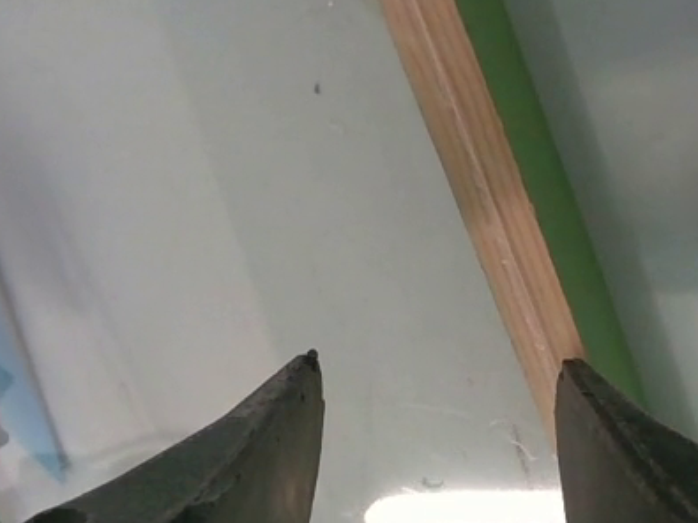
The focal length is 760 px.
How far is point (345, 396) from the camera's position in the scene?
0.854ft

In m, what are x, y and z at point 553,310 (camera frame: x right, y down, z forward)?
(0.042, 0.010, 0.151)

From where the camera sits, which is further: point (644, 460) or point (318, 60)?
point (318, 60)

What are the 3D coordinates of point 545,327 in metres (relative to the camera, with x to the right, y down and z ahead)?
(0.041, 0.014, 0.154)

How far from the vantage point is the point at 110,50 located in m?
0.286

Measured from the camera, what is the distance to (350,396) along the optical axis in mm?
258

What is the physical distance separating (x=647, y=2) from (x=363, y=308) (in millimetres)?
128

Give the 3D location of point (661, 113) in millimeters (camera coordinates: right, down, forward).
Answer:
(57, -27, 133)

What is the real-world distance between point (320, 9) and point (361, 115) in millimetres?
28

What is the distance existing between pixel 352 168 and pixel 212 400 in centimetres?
17.3

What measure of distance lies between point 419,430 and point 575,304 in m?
0.097

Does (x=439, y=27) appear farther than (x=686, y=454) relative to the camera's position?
Yes

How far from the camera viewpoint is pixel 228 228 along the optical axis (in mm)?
273

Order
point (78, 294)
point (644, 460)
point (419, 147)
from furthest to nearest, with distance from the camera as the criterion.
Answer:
point (78, 294)
point (419, 147)
point (644, 460)

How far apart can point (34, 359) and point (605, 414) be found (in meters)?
0.515

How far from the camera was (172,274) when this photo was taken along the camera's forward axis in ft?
1.059

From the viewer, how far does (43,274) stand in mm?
451

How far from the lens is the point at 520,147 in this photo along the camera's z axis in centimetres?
14.8

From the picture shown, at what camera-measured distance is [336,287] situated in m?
0.237

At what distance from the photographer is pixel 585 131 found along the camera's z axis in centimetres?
14.7

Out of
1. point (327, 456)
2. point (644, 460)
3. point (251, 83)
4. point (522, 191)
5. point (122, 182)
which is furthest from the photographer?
point (122, 182)

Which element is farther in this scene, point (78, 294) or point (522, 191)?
point (78, 294)
